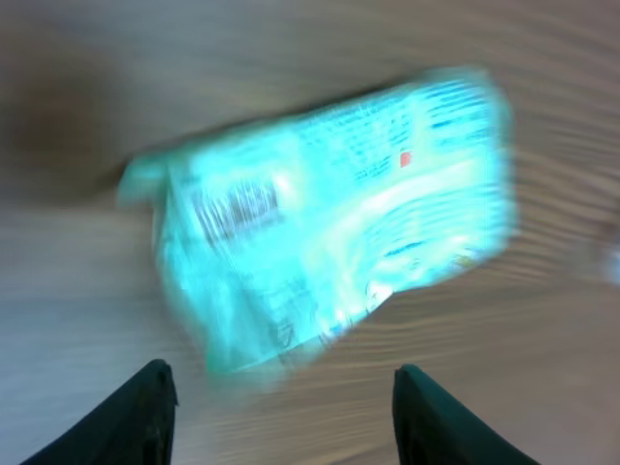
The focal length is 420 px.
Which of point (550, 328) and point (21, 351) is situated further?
point (550, 328)

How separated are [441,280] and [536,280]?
88 millimetres

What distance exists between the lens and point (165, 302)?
0.471 feet

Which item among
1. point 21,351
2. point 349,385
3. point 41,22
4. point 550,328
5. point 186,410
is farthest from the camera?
point 550,328

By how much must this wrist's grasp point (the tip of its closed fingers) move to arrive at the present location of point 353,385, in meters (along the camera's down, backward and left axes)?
(0.040, -0.111, -0.025)

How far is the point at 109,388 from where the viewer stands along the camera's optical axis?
14.2 centimetres

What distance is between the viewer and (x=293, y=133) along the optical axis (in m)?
0.146

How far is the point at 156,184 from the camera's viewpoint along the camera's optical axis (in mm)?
130

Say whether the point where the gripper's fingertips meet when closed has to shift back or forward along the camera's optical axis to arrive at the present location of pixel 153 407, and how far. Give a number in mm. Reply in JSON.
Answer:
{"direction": "back", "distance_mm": 17}

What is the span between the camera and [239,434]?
7.02 inches

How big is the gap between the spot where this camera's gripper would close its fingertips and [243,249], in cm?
6.4

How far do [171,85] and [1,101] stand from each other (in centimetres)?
4.4

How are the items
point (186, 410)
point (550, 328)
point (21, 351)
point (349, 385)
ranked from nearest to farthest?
point (21, 351), point (186, 410), point (349, 385), point (550, 328)

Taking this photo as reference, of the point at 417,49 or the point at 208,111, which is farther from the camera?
the point at 417,49

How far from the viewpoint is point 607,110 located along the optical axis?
0.247m

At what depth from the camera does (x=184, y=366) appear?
0.155 meters

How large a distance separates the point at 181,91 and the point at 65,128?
34mm

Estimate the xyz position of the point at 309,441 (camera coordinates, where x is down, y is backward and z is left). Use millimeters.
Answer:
(100, -201, 1)

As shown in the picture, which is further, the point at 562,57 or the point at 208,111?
the point at 562,57

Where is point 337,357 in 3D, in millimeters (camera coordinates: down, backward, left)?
(57, -194, -13)

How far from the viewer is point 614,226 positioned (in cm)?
29.4

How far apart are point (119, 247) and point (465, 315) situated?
0.185 meters

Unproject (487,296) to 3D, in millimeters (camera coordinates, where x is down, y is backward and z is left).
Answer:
(36, -241, -101)

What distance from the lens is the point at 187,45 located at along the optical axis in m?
0.123

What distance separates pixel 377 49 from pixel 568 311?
0.243 metres

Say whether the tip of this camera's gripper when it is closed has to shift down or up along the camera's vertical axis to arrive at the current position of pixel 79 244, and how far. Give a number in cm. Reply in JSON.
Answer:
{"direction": "up", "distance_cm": 3.1}

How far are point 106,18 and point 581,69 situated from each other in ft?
0.752
